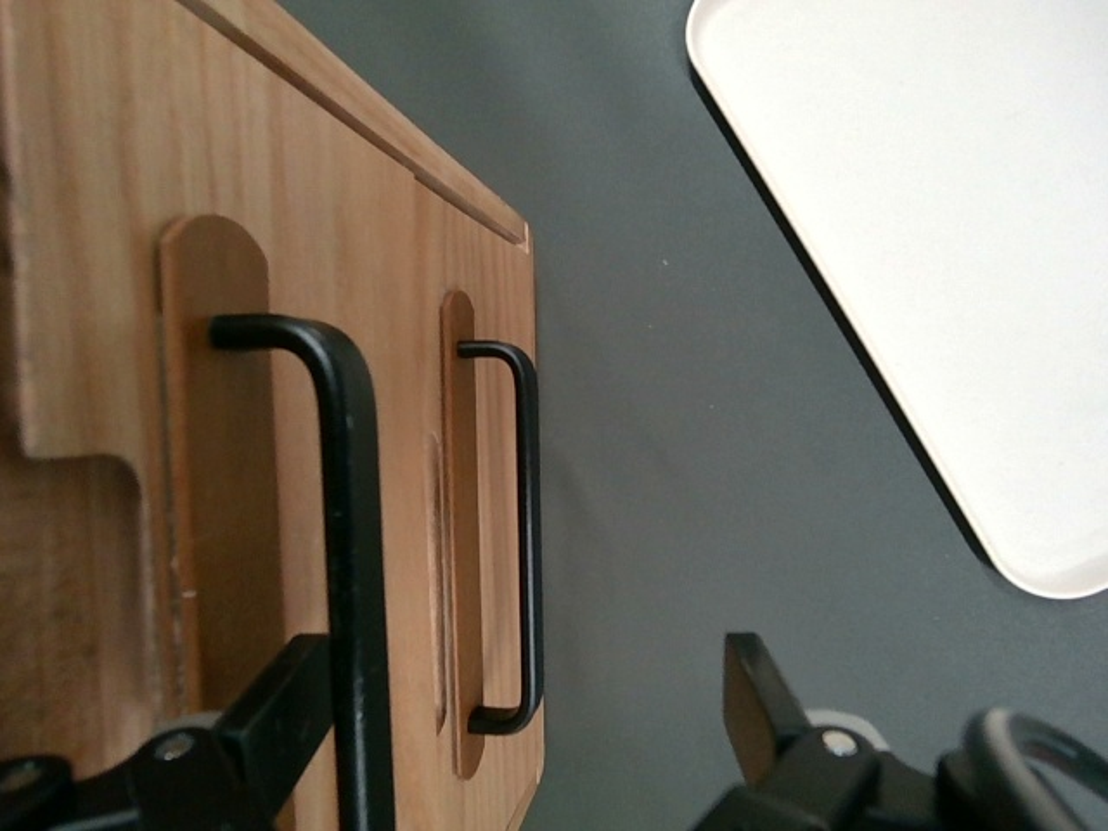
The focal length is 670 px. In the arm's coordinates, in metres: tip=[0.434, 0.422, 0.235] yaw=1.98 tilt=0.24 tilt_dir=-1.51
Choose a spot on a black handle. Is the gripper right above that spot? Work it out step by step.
Black handle: pixel (487, 719)
Spot straight below the gripper: (643, 484)
Error right in the picture ~ -0.054 m
Error up in the picture ~ -0.084 m
Picture right, in the arm's axes = (cos(yaw), sin(yaw)) = (cos(1.98), sin(1.98)) = (-0.398, 0.917)
Picture up, in the arm's axes = (-sin(yaw), cos(yaw)) = (-0.917, -0.398)
Move = error right * picture right + error up * picture up = -0.054 * (-0.398, 0.917) + (-0.084) * (-0.917, -0.398) = (0.099, -0.016) m
Goal = tip + move = (0.434, 0.422) + (0.099, -0.016) = (0.533, 0.406) m
Length of the move = sqrt(0.099**2 + (-0.016)**2) = 0.100 m
Lined up (within 0.02 m)? 0.100 >= 0.02, so no
